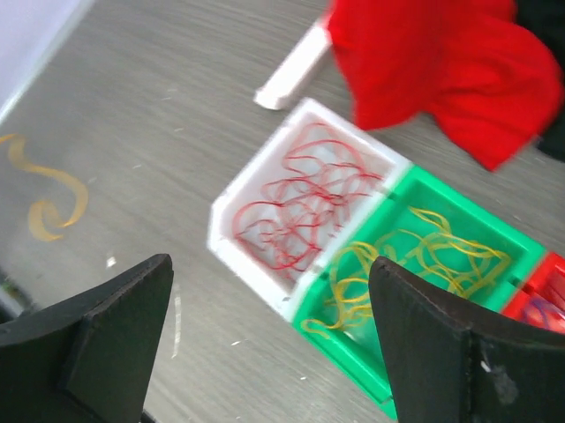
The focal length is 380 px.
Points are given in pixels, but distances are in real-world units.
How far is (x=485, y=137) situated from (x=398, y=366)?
0.343 metres

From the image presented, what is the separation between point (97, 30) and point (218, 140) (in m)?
0.308

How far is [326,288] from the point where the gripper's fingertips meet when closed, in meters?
0.191

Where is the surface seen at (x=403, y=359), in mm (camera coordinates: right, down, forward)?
(36, 44, 112)

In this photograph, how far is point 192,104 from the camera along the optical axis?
1.654 feet

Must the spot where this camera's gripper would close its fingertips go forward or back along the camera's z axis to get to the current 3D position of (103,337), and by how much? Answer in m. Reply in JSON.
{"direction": "back", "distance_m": 0.058}

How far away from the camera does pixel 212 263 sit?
43.3 centimetres

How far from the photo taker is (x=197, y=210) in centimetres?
45.8

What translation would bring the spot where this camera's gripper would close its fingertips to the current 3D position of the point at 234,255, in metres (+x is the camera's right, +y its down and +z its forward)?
(-0.043, 0.024, 0.234)

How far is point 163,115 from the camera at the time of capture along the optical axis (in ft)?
1.673

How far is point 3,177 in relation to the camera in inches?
21.71

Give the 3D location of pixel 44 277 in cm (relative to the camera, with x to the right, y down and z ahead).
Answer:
(-30.8, 8.5, 48.3)

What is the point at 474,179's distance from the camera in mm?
390

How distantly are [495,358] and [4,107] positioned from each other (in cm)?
74.2

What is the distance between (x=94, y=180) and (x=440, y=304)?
51.3cm

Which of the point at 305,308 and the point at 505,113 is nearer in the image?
the point at 305,308

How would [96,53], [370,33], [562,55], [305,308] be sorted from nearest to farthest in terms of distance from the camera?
1. [370,33]
2. [305,308]
3. [562,55]
4. [96,53]

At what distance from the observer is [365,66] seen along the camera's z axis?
0.833ft

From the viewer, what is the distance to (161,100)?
20.41 inches

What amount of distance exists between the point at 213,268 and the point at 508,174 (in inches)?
12.78

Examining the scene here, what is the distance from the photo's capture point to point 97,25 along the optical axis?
594 millimetres

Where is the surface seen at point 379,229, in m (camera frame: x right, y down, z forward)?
(0.087, 0.017, 0.348)

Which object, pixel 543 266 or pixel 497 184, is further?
pixel 497 184

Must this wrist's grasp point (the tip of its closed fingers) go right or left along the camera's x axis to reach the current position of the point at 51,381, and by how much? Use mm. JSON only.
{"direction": "left", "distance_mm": 38}

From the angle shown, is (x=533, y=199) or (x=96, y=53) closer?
(x=533, y=199)

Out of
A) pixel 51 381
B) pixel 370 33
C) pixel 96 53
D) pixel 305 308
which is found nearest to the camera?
pixel 51 381

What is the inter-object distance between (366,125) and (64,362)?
0.903ft
